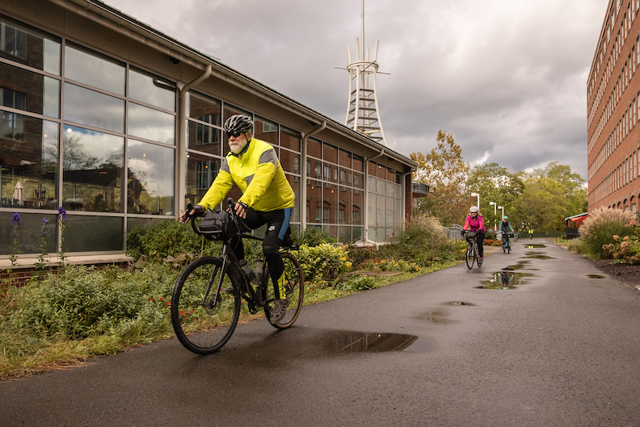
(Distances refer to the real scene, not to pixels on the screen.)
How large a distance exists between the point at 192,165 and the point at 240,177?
7.01m

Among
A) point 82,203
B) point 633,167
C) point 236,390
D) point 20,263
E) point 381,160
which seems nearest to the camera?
point 236,390

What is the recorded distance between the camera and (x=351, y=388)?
3.53 m

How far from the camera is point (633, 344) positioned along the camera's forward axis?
5.05 m

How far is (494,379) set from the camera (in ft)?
12.5

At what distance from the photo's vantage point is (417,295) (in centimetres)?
889

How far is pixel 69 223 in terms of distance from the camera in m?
8.60

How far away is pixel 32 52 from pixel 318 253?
6262 millimetres

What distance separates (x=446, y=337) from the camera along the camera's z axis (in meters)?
5.27

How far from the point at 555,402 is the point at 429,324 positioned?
2.75 m

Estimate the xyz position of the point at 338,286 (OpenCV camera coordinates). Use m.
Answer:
(0.35, 1.43, 9.74)

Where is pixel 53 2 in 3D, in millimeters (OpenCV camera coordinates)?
(-4210, -3333, 7916)

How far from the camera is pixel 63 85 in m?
8.73

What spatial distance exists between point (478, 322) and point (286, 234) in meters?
2.78

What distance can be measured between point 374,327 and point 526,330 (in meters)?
1.73

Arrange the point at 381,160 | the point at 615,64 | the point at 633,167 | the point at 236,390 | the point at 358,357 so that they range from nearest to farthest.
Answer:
1. the point at 236,390
2. the point at 358,357
3. the point at 381,160
4. the point at 633,167
5. the point at 615,64

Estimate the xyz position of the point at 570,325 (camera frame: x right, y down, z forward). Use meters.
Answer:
(3.02, 1.35, 6.07)

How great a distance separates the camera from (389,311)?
23.1 ft

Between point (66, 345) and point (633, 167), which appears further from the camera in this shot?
point (633, 167)

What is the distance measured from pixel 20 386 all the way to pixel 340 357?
246 centimetres

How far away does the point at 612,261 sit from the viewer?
17341 mm

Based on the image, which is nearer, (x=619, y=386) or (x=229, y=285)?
(x=619, y=386)

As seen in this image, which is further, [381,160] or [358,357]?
[381,160]
